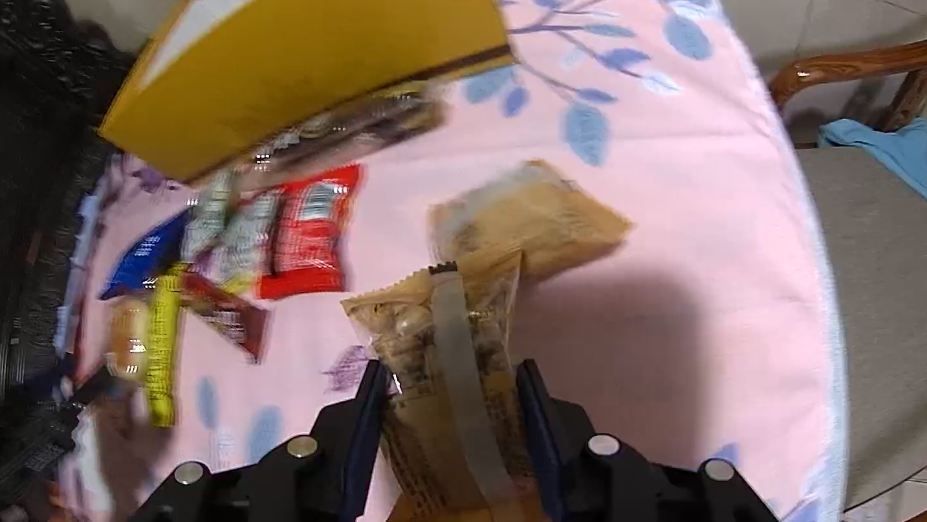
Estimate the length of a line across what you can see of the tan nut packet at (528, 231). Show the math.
Physical size ≈ 4.5 cm
Endpoints: (502, 175), (550, 275)
Size in pixels = √((550 − 502)² + (275 − 175)²) = 111 px
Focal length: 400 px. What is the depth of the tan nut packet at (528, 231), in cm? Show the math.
Depth = focal length × physical size / size in pixels = 400 × 4.5 / 111 = 16.2 cm
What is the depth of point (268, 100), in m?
0.235
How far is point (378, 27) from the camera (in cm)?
19.4
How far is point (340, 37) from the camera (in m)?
0.197
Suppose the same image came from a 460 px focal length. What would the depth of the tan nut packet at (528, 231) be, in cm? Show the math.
Depth = focal length × physical size / size in pixels = 460 × 4.5 / 111 = 18.6 cm
